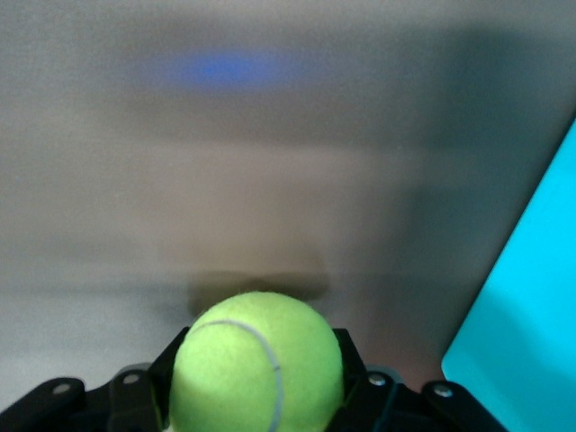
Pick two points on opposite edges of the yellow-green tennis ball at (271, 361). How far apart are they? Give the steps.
Physical size ≈ 5.7 cm
Edges: (175, 361), (341, 361)
Size in the image = 341 - 175 = 166 px
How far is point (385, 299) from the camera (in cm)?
15.4
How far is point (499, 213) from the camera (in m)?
0.135
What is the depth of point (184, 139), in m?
0.105
